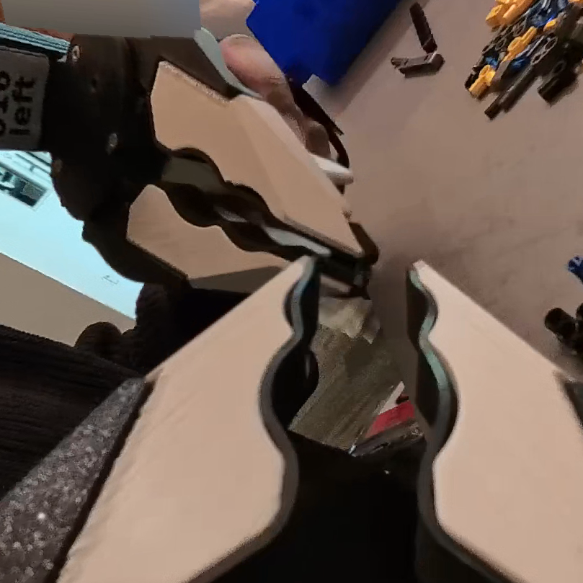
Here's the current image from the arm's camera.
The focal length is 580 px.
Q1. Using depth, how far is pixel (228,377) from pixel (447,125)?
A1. around 26.9 cm

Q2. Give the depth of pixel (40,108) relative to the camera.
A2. around 25.0 cm

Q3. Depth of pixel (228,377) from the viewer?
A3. around 9.7 cm

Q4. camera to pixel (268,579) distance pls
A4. around 7.0 cm

